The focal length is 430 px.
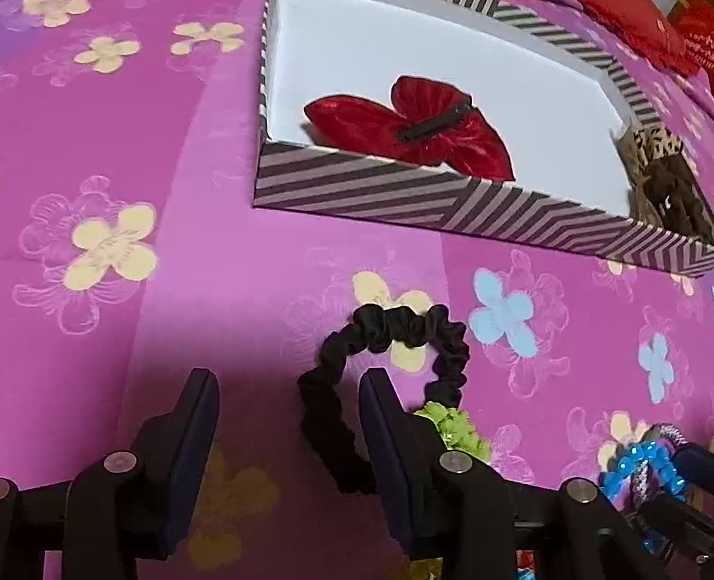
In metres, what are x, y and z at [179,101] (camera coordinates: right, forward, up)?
(-0.083, 0.181, 0.091)

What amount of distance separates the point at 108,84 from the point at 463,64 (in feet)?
0.756

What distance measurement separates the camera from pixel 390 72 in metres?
0.237

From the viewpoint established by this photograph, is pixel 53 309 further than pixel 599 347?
No

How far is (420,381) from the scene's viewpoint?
0.504 ft

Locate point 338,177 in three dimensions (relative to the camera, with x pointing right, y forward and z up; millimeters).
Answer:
(-6, 150, 40)

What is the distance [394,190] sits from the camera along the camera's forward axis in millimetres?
158

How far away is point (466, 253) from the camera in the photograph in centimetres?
18.9

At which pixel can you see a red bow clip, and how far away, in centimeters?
[410,128], 18.5 centimeters

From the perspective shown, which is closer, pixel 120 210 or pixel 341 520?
pixel 341 520

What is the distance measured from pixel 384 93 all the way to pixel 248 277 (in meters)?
0.140

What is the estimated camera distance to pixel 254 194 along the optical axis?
0.157 metres

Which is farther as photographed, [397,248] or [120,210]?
[397,248]

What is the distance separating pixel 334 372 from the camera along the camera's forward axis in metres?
0.136

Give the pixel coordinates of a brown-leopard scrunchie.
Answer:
(664, 177)

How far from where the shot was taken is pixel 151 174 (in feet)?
0.520

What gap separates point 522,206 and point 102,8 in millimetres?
278

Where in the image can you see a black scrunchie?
[389, 325]

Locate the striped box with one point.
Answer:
[431, 202]

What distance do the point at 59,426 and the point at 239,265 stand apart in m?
0.085

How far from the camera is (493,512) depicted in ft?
0.221
